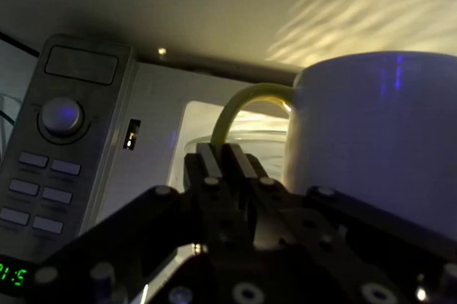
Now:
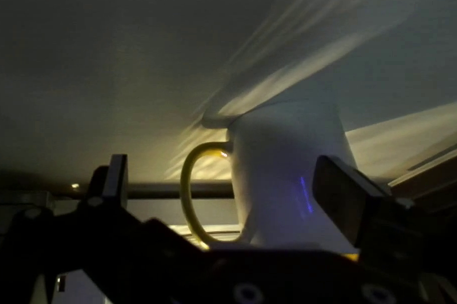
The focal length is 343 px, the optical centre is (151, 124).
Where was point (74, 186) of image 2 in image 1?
[161, 51]
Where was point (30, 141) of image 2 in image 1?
out of view
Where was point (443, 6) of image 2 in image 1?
out of view
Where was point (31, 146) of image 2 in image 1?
out of view
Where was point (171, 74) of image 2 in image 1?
out of view
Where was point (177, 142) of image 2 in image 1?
out of view
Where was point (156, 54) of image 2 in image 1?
out of view
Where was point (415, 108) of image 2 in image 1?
out of view
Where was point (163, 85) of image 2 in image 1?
out of view
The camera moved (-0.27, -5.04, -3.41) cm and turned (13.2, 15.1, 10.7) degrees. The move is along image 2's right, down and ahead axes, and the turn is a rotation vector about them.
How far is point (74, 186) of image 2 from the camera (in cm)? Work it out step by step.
In image 1: (161, 51)
Lens distortion: small
Without the rotation = (161, 51) rotated by (-13.2, -15.1, -10.7) degrees = (63, 138)
Disparity in y = 138 − 186 = -48 px
Pixels from centre = 138 − 124 = 14 px
Depth = (focal length × move down − pixels from centre × move ahead) / disparity = (343 × (-5.04) − 14 × (-3.41)) / (-48) = (-1728.72 − (-47.74)) / (-48) = -1680.98 / (-48) = 35.0 cm
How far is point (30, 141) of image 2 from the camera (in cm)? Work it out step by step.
In image 1: out of view, so can't triangulate
Estimated depth ≈ 26.1 cm
